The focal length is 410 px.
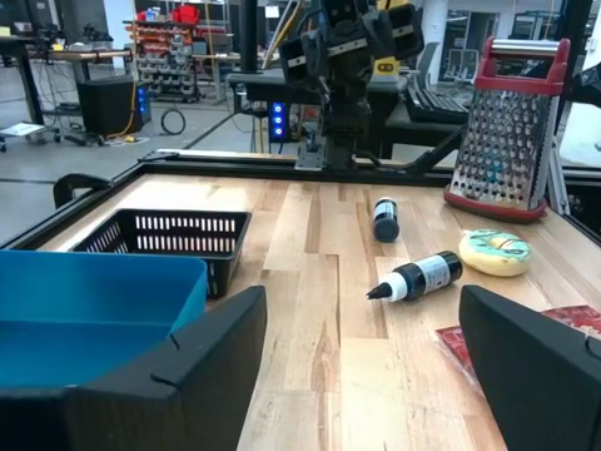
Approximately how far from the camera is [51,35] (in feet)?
13.39

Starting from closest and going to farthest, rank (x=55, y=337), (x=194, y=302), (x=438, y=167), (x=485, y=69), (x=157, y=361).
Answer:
(x=157, y=361)
(x=194, y=302)
(x=55, y=337)
(x=485, y=69)
(x=438, y=167)

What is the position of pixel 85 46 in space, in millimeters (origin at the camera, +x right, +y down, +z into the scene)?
(-2189, -1826, 4297)

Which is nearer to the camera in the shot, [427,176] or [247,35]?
[427,176]

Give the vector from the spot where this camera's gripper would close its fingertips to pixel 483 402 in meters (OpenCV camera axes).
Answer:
(0.119, 0.112, 0.182)

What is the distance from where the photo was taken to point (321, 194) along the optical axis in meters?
0.69

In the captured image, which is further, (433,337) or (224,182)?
(224,182)

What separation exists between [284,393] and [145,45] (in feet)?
17.34

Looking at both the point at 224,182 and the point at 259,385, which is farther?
the point at 224,182

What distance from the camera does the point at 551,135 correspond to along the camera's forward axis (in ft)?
1.85

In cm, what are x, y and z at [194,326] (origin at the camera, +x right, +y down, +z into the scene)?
(-2.0, 2.0, 8.0)

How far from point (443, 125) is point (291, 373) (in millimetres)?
852

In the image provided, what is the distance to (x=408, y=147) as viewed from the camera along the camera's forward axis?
1.06m

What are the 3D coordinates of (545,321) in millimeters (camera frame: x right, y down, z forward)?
(49, 19, 78)

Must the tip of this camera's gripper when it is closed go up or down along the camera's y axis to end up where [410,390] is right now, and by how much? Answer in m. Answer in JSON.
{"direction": "down", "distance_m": 0.105}

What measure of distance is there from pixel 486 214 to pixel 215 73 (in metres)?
5.00

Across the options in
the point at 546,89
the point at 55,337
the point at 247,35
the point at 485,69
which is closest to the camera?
the point at 55,337

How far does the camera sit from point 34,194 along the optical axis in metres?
3.05

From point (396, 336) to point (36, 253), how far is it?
1.029 feet

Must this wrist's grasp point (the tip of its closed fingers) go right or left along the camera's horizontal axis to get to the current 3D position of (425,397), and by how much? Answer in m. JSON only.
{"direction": "right", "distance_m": 0.076}

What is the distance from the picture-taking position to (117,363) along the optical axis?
32.6 cm

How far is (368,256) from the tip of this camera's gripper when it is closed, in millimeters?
393

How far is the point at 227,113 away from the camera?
5.41 metres

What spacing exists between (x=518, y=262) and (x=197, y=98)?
5422mm

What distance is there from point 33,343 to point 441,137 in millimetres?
921

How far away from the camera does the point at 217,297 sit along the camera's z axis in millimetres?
407

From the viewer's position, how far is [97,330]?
0.36 meters
